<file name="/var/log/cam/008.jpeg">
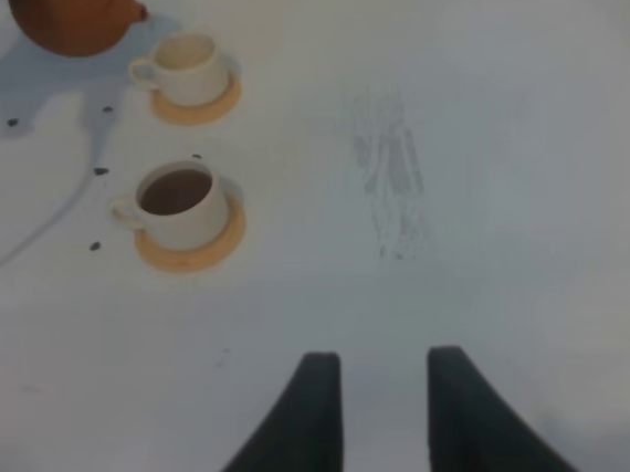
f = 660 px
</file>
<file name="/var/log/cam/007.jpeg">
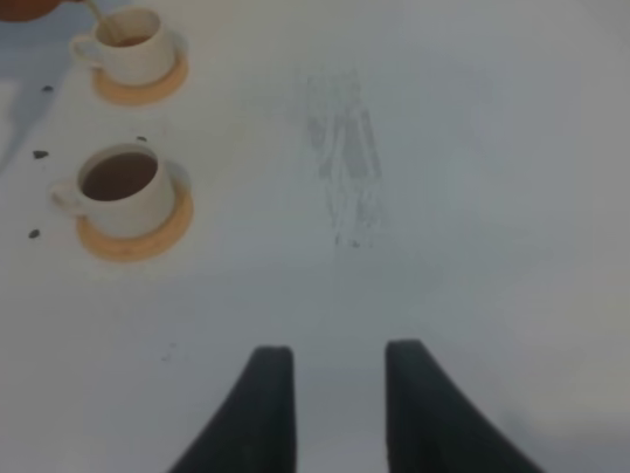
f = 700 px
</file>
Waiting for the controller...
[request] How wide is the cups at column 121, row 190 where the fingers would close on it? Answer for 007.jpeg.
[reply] About 0.054 m.
